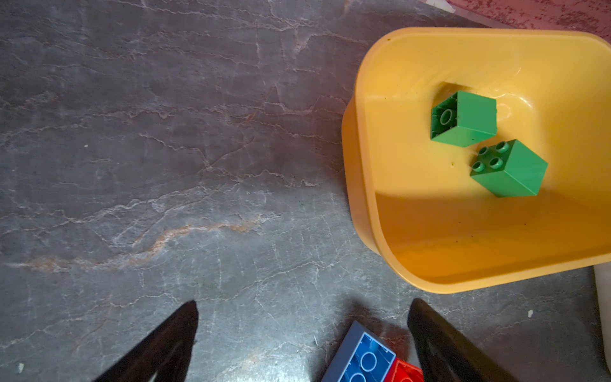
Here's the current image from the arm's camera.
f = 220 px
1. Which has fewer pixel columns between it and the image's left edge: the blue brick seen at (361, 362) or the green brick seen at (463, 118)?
the blue brick
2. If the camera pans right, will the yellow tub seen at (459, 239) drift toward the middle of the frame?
yes
